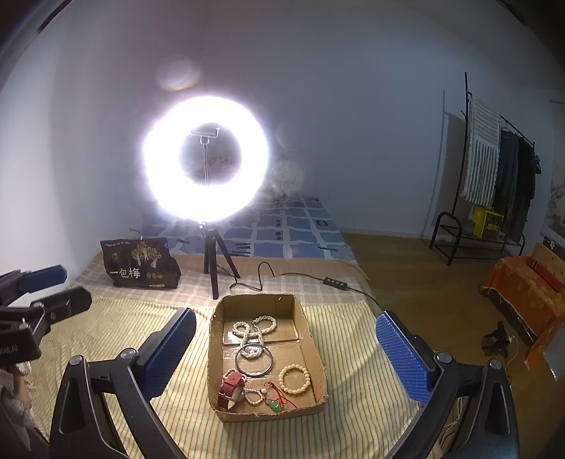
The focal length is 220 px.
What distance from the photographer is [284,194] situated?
1262 millimetres

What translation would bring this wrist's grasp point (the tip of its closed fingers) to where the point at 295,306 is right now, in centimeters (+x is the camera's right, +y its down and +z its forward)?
(2.2, 9.7, 33.4)

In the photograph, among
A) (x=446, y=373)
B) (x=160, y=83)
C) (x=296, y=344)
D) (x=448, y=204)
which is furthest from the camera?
(x=448, y=204)

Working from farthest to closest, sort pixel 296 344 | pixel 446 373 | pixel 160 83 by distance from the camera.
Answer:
pixel 160 83 > pixel 296 344 > pixel 446 373

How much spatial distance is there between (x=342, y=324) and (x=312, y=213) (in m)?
0.933

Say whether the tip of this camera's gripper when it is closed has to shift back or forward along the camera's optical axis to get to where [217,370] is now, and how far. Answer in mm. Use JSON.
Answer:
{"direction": "forward", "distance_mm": 184}

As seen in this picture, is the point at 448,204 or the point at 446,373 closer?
the point at 446,373

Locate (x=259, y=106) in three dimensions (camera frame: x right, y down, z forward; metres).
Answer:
(-0.197, -1.099, 1.457)

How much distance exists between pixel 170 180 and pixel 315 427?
1.876 ft

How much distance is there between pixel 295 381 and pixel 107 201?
0.917m

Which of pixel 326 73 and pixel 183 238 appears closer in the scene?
pixel 183 238

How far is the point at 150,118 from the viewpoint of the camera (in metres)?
0.841

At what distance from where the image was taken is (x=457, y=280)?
4.016 ft

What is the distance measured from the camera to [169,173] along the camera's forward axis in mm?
435

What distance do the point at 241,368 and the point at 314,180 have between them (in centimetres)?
161.4

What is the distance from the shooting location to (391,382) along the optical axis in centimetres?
31.7

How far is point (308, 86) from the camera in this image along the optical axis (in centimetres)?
138.1

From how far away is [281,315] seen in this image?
48.1cm

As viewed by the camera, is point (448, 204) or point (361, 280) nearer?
point (361, 280)

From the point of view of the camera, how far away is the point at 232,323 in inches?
17.59

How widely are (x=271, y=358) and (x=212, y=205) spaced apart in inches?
14.07

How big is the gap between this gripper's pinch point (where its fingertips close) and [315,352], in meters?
0.254

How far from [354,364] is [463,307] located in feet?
3.787

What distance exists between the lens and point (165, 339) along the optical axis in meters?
0.080

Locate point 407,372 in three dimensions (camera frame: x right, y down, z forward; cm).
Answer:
(5.3, 5.5, 7.1)

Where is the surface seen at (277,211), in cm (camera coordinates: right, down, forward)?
(-4.3, -19.9, 126.9)

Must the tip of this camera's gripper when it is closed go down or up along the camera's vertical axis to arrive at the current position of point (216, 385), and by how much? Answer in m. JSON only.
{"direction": "down", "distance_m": 0.187}
